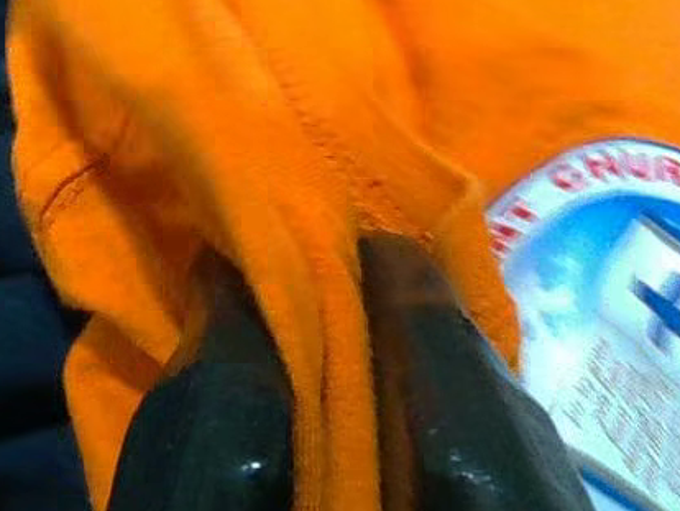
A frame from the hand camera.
[INFO] d_depth(the point at (521, 140), the point at (73, 125)): 1 inch.
[INFO] the point at (145, 280) → the point at (585, 71) length: 4 inches.
[INFO] more remote of the point at (145, 280) and the point at (289, 303): The point at (145, 280).
[INFO] nearest pick (the point at (156, 288), the point at (365, 426)): The point at (365, 426).
[INFO] the point at (585, 71) depth: 5 inches.
